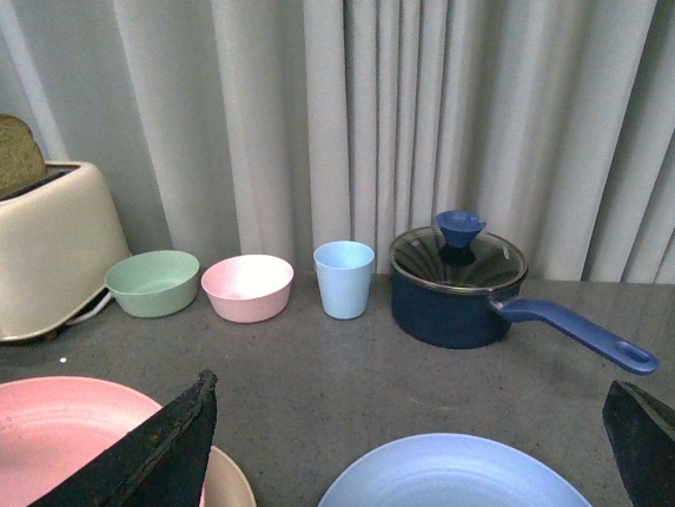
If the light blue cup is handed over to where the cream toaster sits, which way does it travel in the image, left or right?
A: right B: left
B

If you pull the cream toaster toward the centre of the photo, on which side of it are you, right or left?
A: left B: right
B

